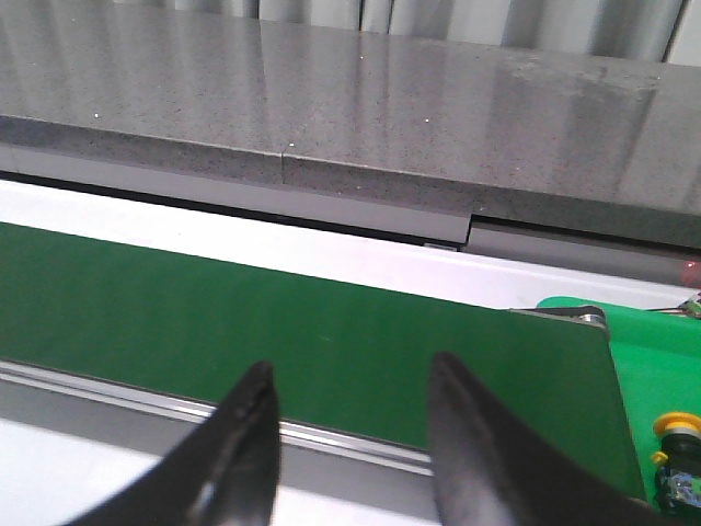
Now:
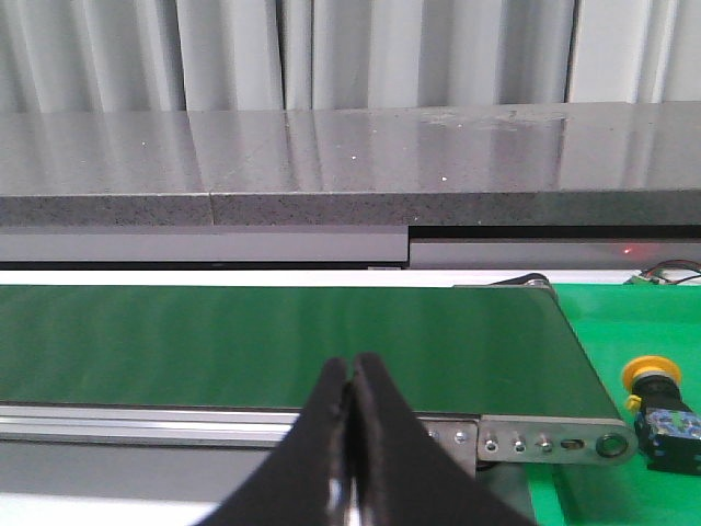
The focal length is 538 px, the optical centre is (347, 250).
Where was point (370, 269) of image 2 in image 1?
[426, 245]
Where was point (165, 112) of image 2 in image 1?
[238, 18]
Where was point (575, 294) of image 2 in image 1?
[627, 319]
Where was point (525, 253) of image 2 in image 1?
[587, 255]
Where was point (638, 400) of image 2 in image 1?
[664, 457]
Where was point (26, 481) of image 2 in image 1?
[113, 433]
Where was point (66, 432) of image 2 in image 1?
[152, 412]
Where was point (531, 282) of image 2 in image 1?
[588, 316]
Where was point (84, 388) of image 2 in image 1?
[169, 376]
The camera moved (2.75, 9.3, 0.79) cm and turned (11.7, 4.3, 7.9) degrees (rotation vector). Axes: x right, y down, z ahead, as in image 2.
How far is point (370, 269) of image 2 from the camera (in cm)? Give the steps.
In image 1: (426, 245)
Lens distortion: small
Corrected for the turn = (426, 245) rotated by (-11.7, -4.3, -7.9) degrees = (392, 347)
Parallax in y = 347 - 269 = 78 px
Pixels from centre = 347 - 250 = 97 px
Depth = (focal length · move down - pixels from centre · move ahead) / parallax = (538 · 9.3 - 97 · 0.79) / 78 = (5003.4 - 76.63) / 78 = 4926.77 / 78 = 63.2 cm
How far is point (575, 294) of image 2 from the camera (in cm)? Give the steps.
In image 1: (627, 319)
Lens distortion: small
Corrected for the turn = (627, 319) rotated by (-11.7, -4.3, -7.9) degrees = (602, 393)
Parallax in y = 393 - 294 = 99 px
Pixels from centre = 393 - 250 = 143 px
Depth = (focal length · move down - pixels from centre · move ahead) / parallax = (538 · 9.3 - 143 · 0.79) / 99 = (5003.4 - 112.97) / 99 = 4890.43 / 99 = 49.4 cm
